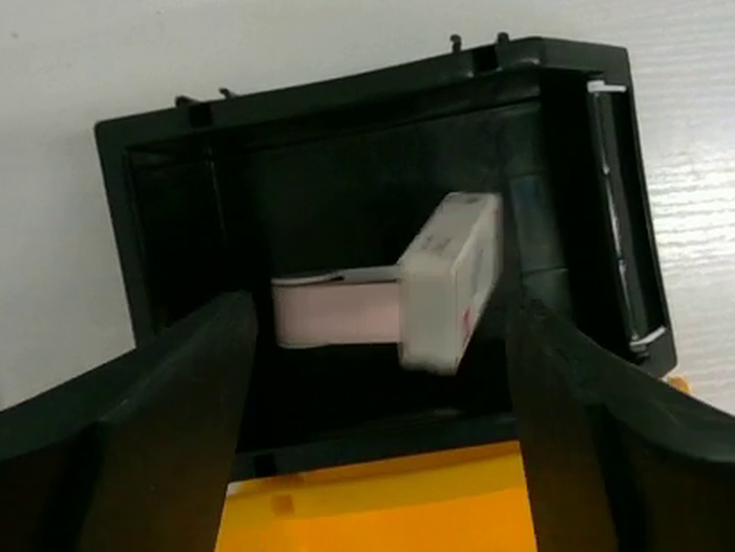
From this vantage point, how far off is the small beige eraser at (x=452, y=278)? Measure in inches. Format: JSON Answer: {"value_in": 8.1}
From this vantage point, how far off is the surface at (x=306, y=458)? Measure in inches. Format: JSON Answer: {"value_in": 8.8}
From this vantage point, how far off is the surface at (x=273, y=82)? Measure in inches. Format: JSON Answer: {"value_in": 11.3}
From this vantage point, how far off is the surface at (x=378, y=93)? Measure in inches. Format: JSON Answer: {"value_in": 8.2}
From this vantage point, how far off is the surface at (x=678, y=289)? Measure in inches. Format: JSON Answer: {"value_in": 11.0}
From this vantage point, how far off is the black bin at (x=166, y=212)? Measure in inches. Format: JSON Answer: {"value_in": 9.4}
